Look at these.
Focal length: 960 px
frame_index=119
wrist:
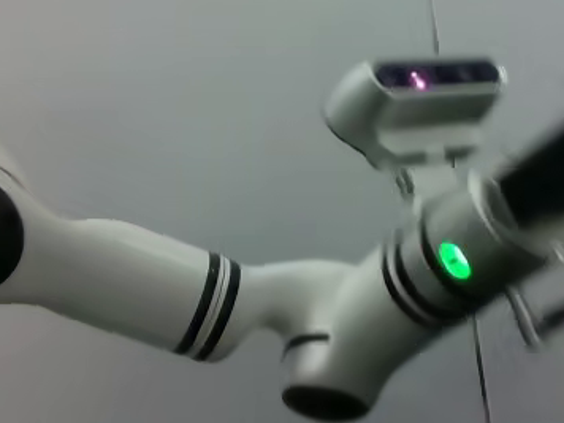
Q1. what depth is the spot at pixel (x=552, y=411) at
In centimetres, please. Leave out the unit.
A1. 73.9

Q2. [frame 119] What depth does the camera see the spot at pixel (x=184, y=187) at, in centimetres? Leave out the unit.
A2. 73.4

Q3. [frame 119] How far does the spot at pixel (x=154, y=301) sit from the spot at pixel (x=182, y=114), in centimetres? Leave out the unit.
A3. 27.3

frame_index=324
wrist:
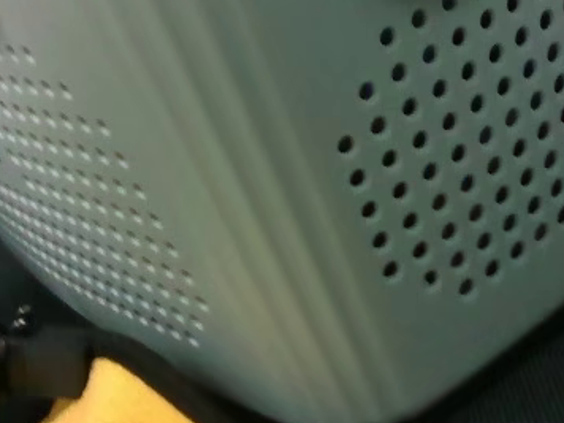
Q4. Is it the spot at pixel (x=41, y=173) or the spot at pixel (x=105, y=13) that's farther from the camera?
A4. spot at pixel (x=41, y=173)

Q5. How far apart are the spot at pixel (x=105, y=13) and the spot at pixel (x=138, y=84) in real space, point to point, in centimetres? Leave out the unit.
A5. 1.8

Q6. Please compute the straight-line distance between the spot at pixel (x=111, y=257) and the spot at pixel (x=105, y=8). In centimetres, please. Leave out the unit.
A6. 11.2

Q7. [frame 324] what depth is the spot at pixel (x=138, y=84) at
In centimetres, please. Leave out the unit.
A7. 23.2

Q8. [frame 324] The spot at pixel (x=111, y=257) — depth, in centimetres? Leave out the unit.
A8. 31.5

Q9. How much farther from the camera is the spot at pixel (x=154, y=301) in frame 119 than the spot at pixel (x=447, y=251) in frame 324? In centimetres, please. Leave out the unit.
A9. 22.2

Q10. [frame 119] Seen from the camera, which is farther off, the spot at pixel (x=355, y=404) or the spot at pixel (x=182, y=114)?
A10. spot at pixel (x=182, y=114)

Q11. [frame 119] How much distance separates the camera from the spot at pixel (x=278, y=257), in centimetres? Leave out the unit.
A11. 73.5

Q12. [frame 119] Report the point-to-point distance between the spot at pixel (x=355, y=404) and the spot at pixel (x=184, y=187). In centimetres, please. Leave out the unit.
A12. 27.9

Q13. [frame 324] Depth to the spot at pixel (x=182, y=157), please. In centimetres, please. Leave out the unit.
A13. 23.9

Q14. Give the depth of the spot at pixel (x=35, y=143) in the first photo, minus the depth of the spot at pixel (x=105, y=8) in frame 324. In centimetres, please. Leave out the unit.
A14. 51.1

